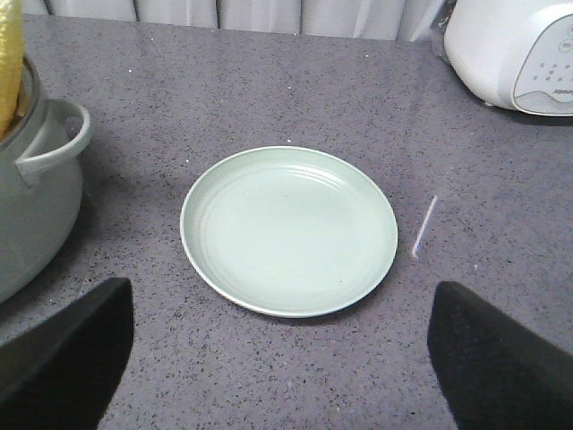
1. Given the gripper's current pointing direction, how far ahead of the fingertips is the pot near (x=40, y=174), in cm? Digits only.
20.7
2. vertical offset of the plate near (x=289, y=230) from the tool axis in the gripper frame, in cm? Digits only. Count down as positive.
10.7
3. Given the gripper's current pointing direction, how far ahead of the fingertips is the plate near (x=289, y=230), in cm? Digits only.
28.2
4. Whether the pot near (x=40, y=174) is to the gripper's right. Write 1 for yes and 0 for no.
0
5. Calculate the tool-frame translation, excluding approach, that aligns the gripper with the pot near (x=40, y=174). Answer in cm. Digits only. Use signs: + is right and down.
[-17.4, 2.6]
